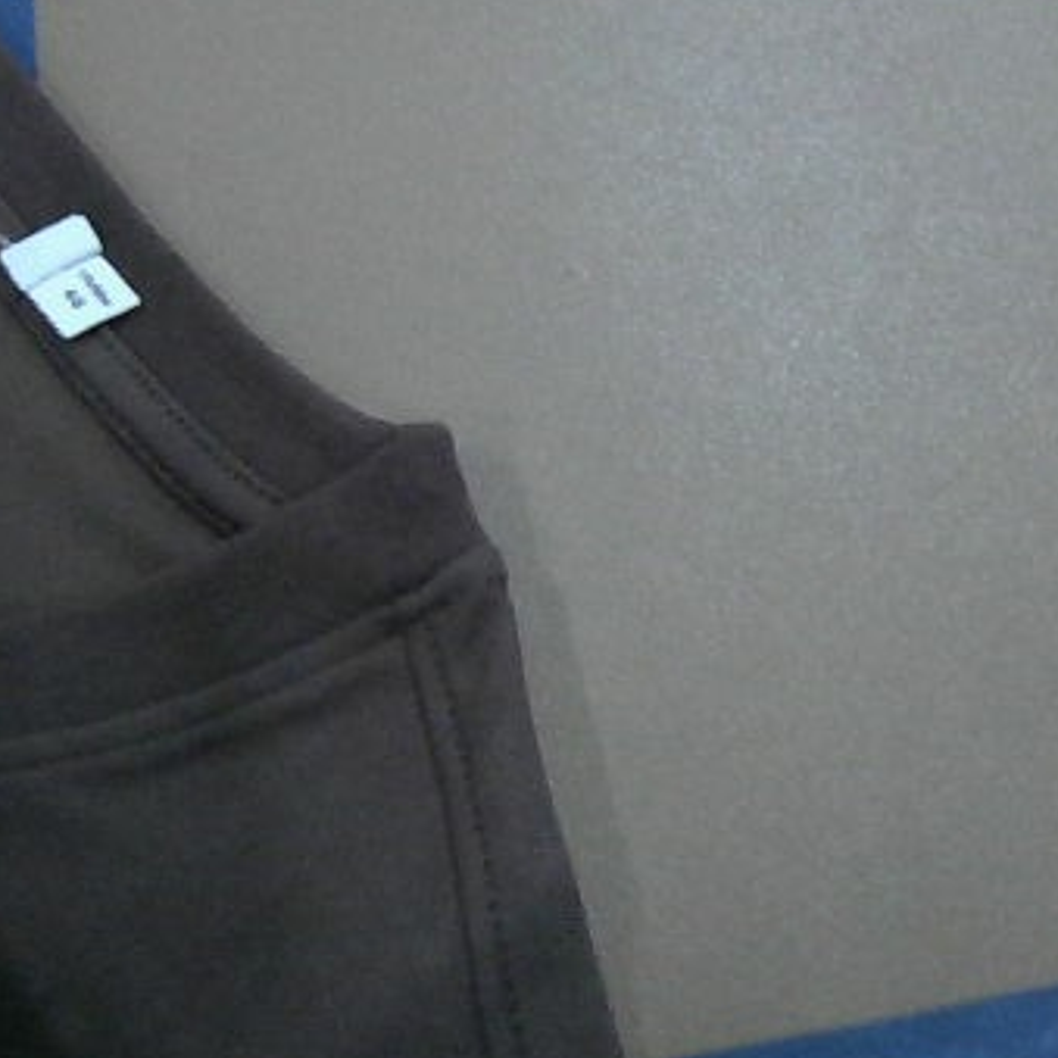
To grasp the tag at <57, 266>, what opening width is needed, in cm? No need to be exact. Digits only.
1
